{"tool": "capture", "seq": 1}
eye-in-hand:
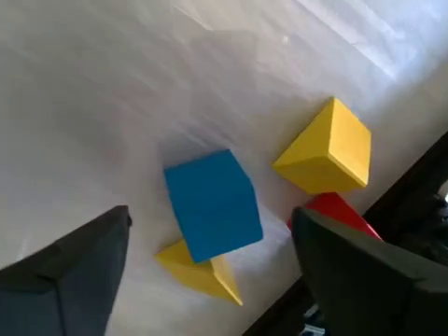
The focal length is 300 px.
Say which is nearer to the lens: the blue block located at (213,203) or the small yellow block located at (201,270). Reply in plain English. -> The blue block is closer to the camera.
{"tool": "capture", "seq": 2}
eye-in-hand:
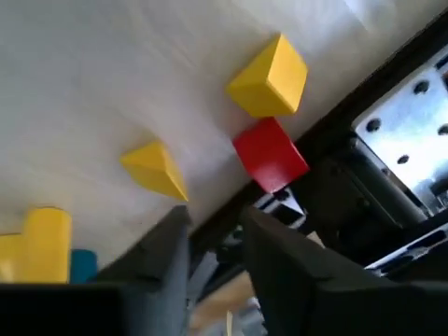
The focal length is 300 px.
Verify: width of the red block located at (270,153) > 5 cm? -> no
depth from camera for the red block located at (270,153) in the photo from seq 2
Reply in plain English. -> Approximately 17 cm.
